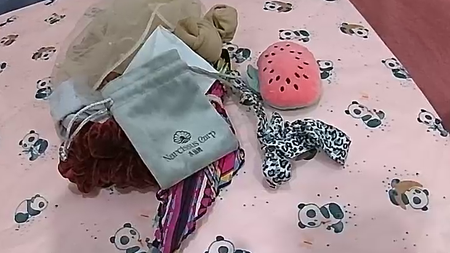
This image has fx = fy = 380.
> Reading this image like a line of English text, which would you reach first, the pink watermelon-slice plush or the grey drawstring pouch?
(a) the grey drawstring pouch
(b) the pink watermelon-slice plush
a
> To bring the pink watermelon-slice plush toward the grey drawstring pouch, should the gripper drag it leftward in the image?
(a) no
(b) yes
b
